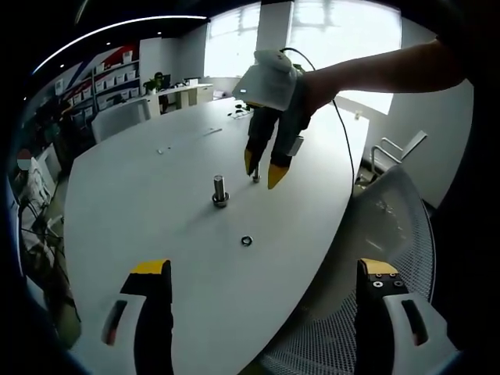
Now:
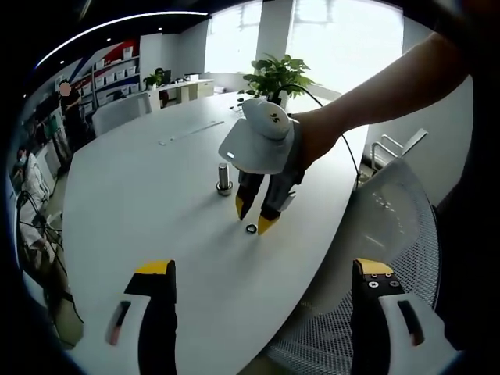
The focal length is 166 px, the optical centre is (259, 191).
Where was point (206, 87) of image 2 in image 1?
[206, 92]
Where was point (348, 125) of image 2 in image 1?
moved
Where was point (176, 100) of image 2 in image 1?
[176, 105]
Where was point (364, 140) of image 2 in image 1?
[364, 141]
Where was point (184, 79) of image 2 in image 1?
[184, 83]
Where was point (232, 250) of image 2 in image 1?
[227, 262]
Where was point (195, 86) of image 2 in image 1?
[195, 90]
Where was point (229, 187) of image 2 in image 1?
[225, 198]
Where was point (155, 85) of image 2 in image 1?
[155, 90]
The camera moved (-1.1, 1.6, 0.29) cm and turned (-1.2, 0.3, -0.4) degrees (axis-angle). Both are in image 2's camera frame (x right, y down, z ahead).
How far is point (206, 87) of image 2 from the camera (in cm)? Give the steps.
Same point in image 1: (206, 92)
Lens distortion: too large to triangulate
Depth ≈ 256.0 cm
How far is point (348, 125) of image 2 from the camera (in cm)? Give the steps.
Same point in image 1: it moved, so can't triangulate
Depth ≈ 19.2 cm
